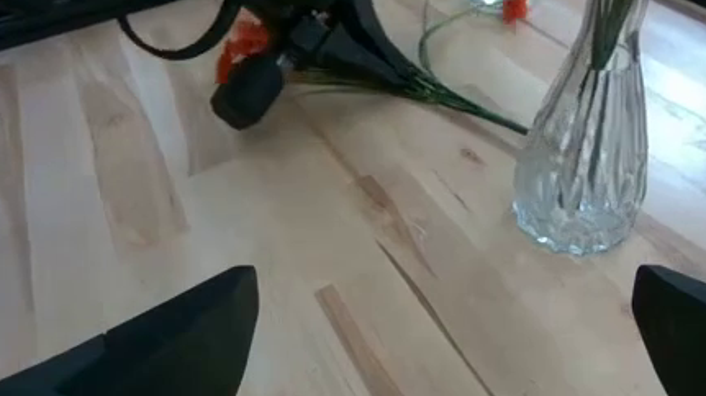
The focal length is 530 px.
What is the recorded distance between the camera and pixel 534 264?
268 millimetres

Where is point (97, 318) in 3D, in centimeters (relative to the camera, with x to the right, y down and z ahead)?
(-13.0, 6.2, 28.7)

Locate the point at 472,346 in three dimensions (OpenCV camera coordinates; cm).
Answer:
(5.6, 6.9, 24.2)

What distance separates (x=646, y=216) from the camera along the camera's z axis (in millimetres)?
279

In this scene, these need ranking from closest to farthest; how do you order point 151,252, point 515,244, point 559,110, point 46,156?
point 559,110
point 515,244
point 151,252
point 46,156

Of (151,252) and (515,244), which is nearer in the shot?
(515,244)

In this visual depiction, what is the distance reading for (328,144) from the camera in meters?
0.363

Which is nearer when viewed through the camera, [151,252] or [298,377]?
[298,377]

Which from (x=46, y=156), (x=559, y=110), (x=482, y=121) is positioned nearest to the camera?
(x=559, y=110)

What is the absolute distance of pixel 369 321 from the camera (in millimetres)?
260

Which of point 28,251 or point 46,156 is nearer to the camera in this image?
point 28,251

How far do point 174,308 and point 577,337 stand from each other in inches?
8.05

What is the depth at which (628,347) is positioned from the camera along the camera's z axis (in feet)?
0.750

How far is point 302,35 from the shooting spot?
34.9cm

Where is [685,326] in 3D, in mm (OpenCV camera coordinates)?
(56, 22, 84)

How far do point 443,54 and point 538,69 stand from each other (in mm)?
77

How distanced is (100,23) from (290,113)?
0.890 ft

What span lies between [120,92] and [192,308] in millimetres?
407

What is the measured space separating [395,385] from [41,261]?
22.1cm

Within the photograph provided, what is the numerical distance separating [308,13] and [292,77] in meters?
0.075

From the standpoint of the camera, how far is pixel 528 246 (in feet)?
0.911

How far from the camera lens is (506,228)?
28.8 centimetres

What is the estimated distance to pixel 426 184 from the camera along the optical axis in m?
0.323
